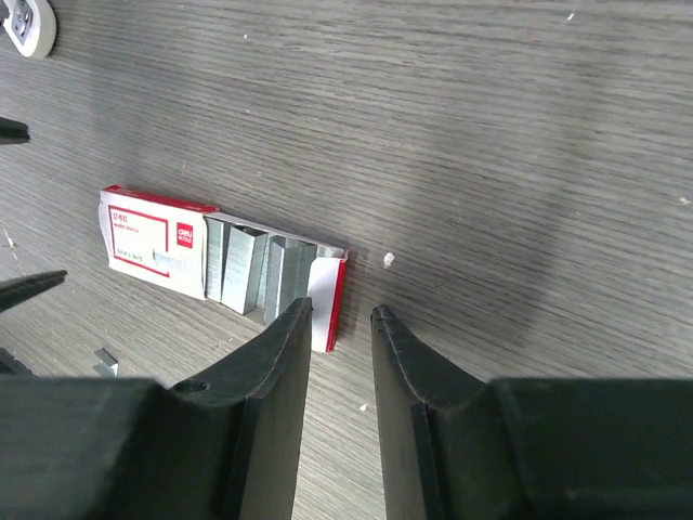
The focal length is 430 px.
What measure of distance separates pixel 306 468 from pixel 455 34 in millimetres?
181

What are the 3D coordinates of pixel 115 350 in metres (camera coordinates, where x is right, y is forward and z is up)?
(-0.138, 0.250, -0.054)

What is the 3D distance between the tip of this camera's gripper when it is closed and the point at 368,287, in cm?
1.3

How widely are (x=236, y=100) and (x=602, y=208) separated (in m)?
0.130

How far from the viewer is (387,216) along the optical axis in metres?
0.142

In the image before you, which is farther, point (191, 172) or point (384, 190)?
point (191, 172)

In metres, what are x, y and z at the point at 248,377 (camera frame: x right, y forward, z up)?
(-0.019, 0.080, -0.022)

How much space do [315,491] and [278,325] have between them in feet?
0.380

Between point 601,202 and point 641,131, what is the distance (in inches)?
0.74

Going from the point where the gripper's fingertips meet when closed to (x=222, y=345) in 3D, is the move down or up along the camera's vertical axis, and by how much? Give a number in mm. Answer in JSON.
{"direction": "down", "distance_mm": 22}

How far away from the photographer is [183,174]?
18.5 centimetres

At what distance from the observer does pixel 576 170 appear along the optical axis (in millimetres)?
112

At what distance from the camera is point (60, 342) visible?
0.283m

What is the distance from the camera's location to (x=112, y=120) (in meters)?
0.201

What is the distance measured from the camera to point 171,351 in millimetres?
221

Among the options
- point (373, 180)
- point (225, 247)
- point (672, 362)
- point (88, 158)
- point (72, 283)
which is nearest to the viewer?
point (672, 362)

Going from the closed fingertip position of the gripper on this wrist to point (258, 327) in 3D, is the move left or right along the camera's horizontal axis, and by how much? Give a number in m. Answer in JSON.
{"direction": "left", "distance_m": 0.036}

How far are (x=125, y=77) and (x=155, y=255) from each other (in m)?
0.081

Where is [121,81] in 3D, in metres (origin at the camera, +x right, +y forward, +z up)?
(-0.103, 0.192, 0.081)

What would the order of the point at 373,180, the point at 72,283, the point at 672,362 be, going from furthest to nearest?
the point at 72,283 > the point at 373,180 > the point at 672,362

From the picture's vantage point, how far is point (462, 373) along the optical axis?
8.4cm

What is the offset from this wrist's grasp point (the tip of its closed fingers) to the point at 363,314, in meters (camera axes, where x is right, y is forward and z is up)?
(0.008, 0.007, -0.002)

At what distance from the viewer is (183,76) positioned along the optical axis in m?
0.172

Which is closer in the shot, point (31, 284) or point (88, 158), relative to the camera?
point (31, 284)

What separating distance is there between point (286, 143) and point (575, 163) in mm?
95

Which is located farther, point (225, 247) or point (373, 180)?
point (225, 247)

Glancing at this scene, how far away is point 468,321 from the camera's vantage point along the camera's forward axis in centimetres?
13.7
